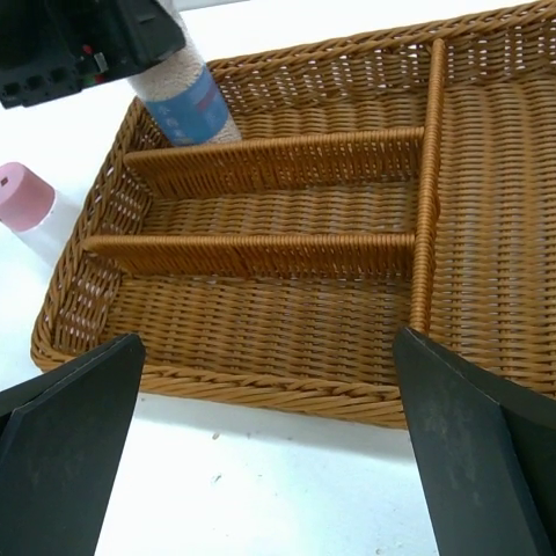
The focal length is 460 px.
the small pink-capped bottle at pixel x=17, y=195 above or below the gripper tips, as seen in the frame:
above
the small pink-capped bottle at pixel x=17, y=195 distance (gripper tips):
28.9 centimetres
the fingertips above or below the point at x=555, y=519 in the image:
above
